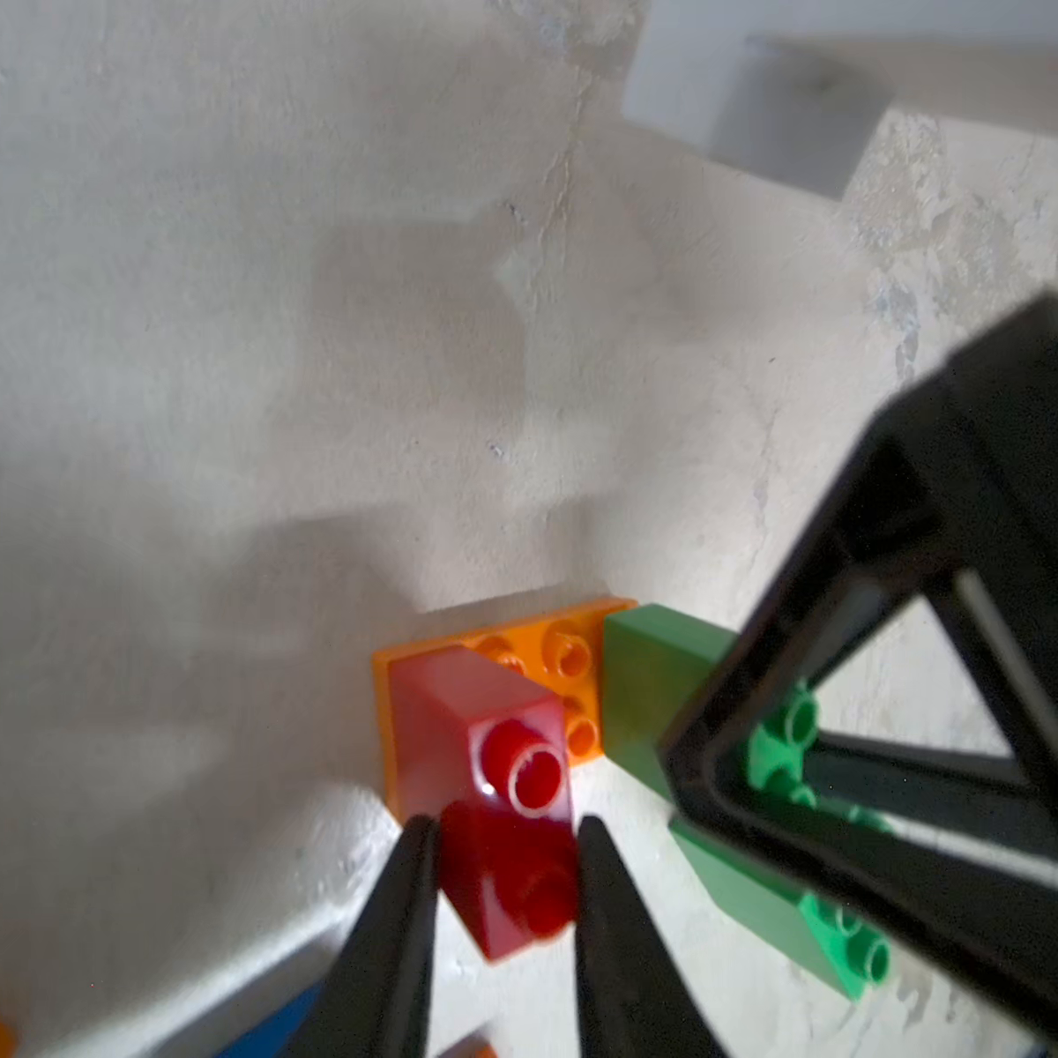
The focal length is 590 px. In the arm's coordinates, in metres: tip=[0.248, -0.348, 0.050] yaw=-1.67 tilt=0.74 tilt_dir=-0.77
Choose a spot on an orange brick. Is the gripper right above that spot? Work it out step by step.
Orange brick: at (563, 646)
Spot straight below the gripper: (511, 848)
Gap right in the picture ~ 0.025 m
Gap up in the picture ~ 0.026 m
Picture right, in the arm's axes = (cos(yaw), sin(yaw)) = (cos(-1.67), sin(-1.67)) = (-0.099, -0.995)
Picture up, in the arm's axes = (-sin(yaw), cos(yaw)) = (0.995, -0.099)
Move = gap right * picture right + gap up * picture up = 0.025 * (-0.099, -0.995) + 0.026 * (0.995, -0.099) = (0.023, -0.027) m
Goal = tip + move = (0.248, -0.348) + (0.023, -0.027) = (0.271, -0.375) m
Length of the move = sqrt(0.023**2 + (-0.027)**2) = 0.035 m
Lined up (within 0.02 m)? 0.035 >= 0.02, so no
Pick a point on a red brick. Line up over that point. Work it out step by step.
Red brick: at (480, 733)
Spot straight below the gripper: (511, 848)
Gap right in the picture ~ -0.011 m
Gap up in the picture ~ 0.020 m
Picture right, in the arm's axes = (cos(yaw), sin(yaw)) = (cos(-1.67), sin(-1.67)) = (-0.099, -0.995)
Picture up, in the arm's axes = (-sin(yaw), cos(yaw)) = (0.995, -0.099)
Move = gap right * picture right + gap up * picture up = -0.011 * (-0.099, -0.995) + 0.020 * (0.995, -0.099) = (0.021, 0.009) m
Goal = tip + move = (0.248, -0.348) + (0.021, 0.009) = (0.269, -0.339) m
Length of the move = sqrt(0.021**2 + 0.009**2) = 0.023 m
Lined up to begin with (within 0.02 m)? 0.023 >= 0.02, so no
